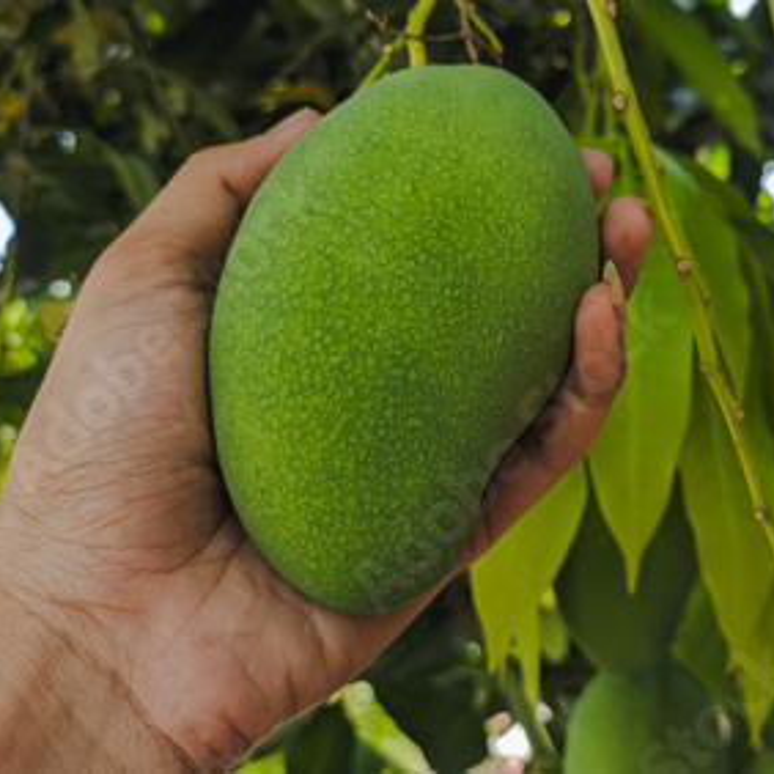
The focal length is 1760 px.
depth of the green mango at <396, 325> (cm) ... 42
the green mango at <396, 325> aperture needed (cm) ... 8
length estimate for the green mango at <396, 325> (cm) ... 13
